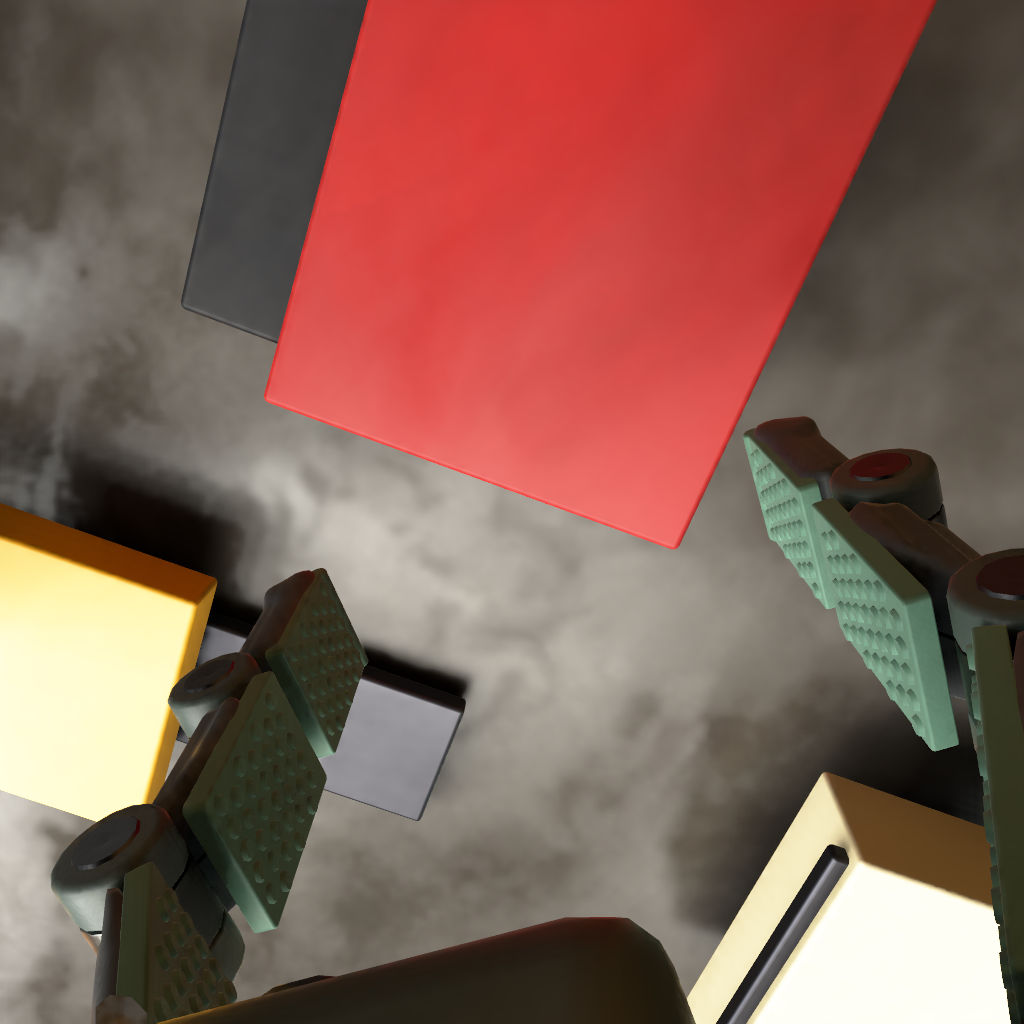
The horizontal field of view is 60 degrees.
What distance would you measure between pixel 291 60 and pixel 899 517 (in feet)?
0.570

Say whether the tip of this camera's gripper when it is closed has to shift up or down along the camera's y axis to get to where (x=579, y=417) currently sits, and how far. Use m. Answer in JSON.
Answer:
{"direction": "up", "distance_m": 0.039}

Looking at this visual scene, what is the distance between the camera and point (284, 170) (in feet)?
0.722

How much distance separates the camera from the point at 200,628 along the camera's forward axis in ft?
1.087

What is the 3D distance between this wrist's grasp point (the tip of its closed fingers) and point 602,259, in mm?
91

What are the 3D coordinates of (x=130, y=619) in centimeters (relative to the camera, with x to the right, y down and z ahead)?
(-13.5, 3.8, 31.7)

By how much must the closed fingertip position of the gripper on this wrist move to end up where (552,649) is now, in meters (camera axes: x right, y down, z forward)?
(0.009, 0.041, 0.188)

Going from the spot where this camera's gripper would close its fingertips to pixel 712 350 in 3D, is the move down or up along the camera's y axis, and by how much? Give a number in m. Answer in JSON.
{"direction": "up", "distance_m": 0.055}

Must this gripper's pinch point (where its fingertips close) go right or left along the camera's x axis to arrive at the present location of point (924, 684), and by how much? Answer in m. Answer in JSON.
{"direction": "right", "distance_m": 0.045}

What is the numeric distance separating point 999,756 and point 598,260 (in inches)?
6.40

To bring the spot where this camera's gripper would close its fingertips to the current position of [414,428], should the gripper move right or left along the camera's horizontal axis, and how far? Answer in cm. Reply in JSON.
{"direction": "left", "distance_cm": 3.3}

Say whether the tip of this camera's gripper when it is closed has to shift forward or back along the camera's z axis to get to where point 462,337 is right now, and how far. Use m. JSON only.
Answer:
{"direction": "forward", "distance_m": 0.056}

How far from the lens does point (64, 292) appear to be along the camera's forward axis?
321mm

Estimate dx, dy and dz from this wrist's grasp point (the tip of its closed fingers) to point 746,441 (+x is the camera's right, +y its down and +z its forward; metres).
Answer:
(0.039, -0.028, 0.003)

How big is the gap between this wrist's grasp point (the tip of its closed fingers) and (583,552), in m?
0.174

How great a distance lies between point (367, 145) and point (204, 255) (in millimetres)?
52

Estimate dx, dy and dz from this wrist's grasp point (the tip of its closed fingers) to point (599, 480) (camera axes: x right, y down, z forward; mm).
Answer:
(16, -23, 67)

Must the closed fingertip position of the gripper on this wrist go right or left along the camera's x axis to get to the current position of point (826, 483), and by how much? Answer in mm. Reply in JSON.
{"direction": "right", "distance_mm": 45}

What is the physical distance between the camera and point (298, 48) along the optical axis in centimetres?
21.0

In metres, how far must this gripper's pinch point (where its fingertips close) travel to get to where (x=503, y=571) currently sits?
0.178
